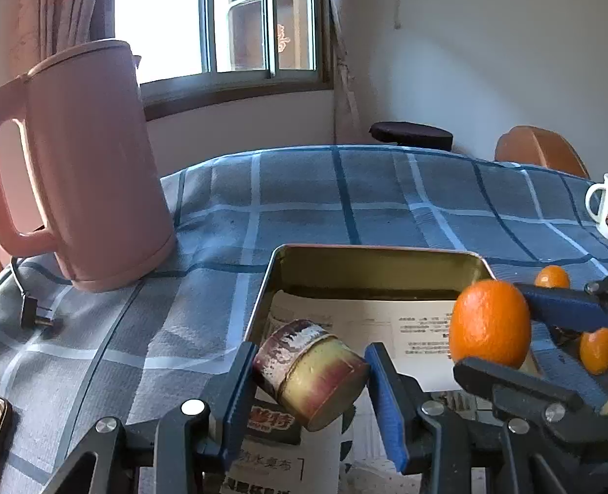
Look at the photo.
The point at <520, 191> is less than 0.15 m from camera, true? Format: JSON

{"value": false}

between the point at <388, 401> and the point at <258, 452> which is further from camera
Format: JSON

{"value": "point at <258, 452>"}

Taking the point at <243, 132> as the closer one, how much farther is the point at <456, 112>? Use m. Format: JSON

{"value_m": 0.61}

what is distance of the point at <428, 82> to the camera
Use m. Format: JSON

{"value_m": 2.06}

How far away does the point at <211, 81> sit from the point where this was shot? Use m. Format: JSON

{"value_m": 1.23}

